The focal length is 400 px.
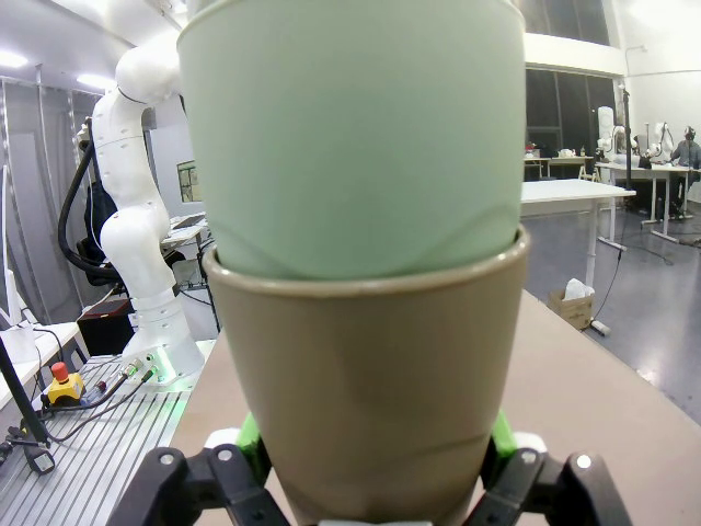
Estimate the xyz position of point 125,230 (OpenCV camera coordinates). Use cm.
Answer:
(-42.6, -8.8, 65.9)

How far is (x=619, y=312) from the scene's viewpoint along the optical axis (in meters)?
2.272

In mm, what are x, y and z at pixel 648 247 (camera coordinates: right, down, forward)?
(3227, -325, 3399)

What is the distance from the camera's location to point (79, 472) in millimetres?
532

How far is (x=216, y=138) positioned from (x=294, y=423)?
0.193 feet

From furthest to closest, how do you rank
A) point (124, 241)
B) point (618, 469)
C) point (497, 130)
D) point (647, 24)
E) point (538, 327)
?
point (647, 24), point (124, 241), point (538, 327), point (618, 469), point (497, 130)

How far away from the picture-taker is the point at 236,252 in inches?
2.79

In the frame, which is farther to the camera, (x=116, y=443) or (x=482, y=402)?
(x=116, y=443)

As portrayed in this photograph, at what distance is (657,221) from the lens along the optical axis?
12.992 feet

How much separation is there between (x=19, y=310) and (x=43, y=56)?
3517mm

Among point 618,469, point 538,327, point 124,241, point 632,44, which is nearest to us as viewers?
point 618,469

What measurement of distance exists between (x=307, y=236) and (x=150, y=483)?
6.7cm

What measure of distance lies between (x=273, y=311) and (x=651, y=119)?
6844 millimetres

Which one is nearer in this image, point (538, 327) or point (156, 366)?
point (538, 327)

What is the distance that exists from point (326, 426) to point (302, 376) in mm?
13

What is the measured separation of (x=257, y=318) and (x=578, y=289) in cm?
254.4

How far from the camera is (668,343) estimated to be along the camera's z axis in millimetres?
1809

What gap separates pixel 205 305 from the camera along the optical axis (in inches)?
93.75

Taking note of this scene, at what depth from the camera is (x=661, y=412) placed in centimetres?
33.9

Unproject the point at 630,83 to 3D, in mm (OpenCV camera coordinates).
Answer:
(4652, -3214, 4811)

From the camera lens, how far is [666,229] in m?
3.570

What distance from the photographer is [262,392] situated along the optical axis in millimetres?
81

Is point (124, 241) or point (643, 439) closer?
point (643, 439)
